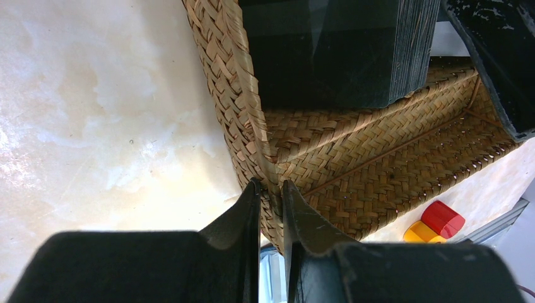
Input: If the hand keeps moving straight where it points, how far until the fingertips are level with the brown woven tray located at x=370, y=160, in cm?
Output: 6.3
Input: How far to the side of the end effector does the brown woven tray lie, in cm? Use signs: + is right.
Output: 8.4
